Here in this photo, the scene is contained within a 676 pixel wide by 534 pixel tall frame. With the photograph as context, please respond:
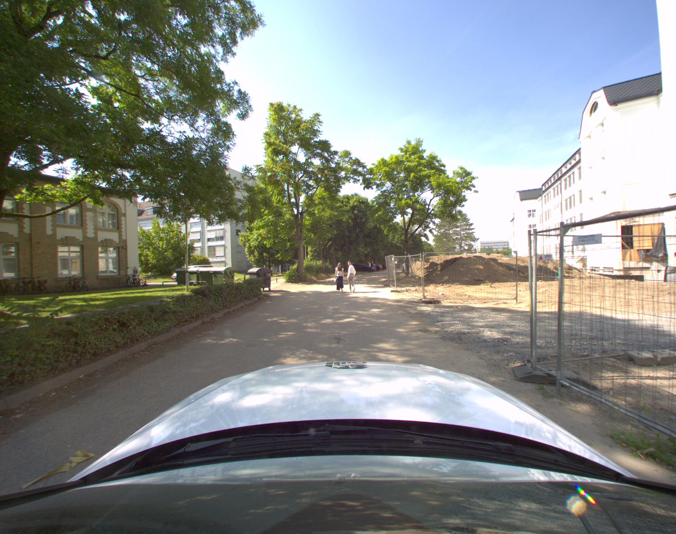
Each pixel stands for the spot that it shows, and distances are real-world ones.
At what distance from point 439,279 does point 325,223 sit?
12.1 meters

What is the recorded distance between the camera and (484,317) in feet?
23.9

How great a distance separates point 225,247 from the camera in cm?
4828

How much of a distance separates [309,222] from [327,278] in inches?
228

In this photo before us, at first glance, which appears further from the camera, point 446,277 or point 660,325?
point 446,277

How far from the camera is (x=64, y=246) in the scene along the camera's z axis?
17.8 meters

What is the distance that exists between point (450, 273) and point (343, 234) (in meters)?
14.4

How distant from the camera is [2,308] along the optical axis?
7489 millimetres

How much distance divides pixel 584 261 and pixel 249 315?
143ft

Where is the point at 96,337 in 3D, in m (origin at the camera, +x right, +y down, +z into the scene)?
(-3.72, 1.07, 3.83)

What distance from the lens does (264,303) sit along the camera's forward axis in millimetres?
10293

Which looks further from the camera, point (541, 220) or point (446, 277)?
point (541, 220)

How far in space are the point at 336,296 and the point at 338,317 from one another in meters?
5.00

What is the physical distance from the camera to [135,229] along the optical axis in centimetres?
2135

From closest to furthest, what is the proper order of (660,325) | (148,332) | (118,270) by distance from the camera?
1. (148,332)
2. (660,325)
3. (118,270)

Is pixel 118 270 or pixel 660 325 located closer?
pixel 660 325

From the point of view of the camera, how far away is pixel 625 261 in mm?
26321

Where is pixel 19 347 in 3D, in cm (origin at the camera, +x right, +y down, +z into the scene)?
(-374, 93, 292)

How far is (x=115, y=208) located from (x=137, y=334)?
22.2 metres

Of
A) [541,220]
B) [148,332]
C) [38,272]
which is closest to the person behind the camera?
[148,332]

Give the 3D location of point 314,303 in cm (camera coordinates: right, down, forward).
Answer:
(-116, 152, 1027)

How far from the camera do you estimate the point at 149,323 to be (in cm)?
506

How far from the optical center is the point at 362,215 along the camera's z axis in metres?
31.3
